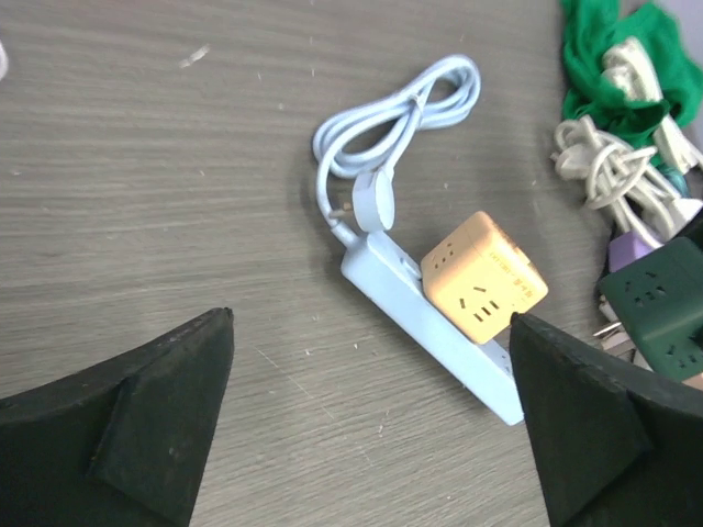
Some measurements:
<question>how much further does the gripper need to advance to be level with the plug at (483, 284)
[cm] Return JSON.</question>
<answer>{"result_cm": 9.1}</answer>
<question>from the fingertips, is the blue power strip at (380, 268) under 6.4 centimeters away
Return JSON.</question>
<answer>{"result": false}</answer>
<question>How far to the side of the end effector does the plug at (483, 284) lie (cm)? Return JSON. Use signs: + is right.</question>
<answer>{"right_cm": 6.5}</answer>
